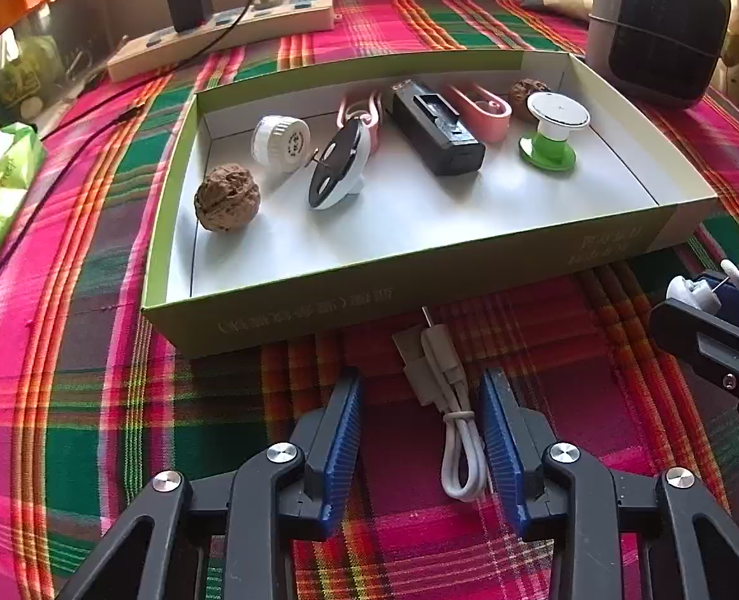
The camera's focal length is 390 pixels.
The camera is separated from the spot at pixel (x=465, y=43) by 28.6 cm.
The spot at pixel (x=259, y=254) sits 16.2 cm from the camera.
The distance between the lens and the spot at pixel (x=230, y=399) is 13.1 cm.
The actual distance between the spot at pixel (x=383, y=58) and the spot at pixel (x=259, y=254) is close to 12.8 cm.
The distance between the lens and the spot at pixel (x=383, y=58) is 18.9 cm.
